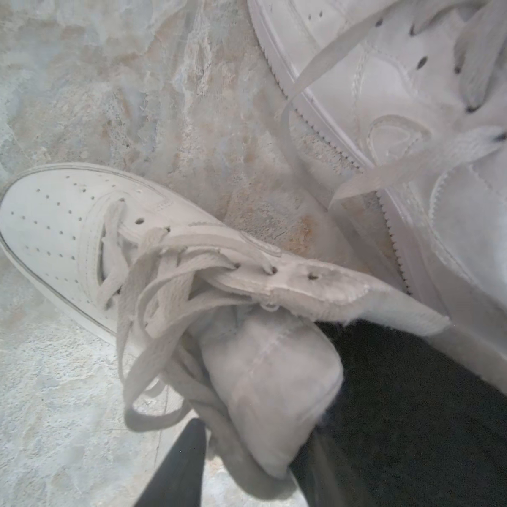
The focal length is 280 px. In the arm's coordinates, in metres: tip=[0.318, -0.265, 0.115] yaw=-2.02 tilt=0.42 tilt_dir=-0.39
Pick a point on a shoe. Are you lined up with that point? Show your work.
Shoe: pixel (482, 124)
Spot straight below the gripper: (255, 427)
Offset right in the image ~ 0.066 m
Offset up in the image ~ 0.089 m
Image right, in the arm's axes = (cos(yaw), sin(yaw)) = (cos(-2.02), sin(-2.02)) = (-0.434, -0.901)
Image up, in the arm's axes = (-sin(yaw), cos(yaw)) = (0.901, -0.434)
Move = offset right * image right + offset up * image up = 0.066 * (-0.434, -0.901) + 0.089 * (0.901, -0.434) = (0.052, -0.098) m
New position = tip + move = (0.318, -0.265) + (0.052, -0.098) = (0.370, -0.363) m
Length of the move = sqrt(0.052**2 + (-0.098)**2) = 0.111 m
Lined up (within 0.02 m)? 0.111 >= 0.02, so no
